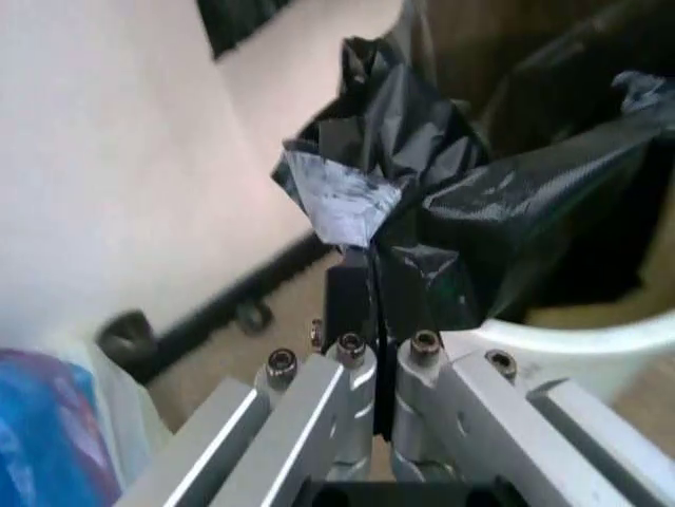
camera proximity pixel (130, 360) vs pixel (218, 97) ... Pixel (218, 97)
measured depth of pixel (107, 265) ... 16.5 inches
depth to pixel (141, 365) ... 19.8 inches
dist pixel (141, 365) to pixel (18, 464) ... 9.5 inches
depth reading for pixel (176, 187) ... 16.3 inches
